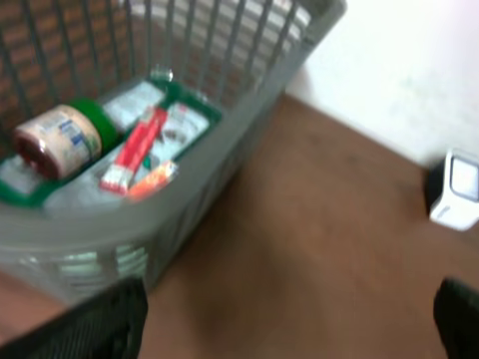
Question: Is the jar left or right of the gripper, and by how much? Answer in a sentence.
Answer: The lateral offset of the jar from the gripper fingertips is 9.5 inches to the left.

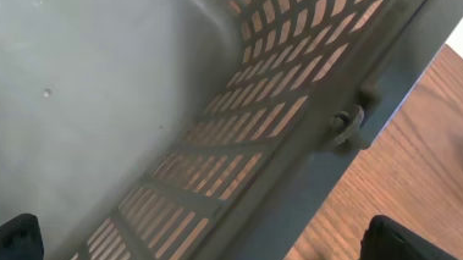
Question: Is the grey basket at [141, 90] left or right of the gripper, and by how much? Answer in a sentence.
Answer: The lateral offset of the grey basket from the gripper fingertips is 2.2 inches to the left.

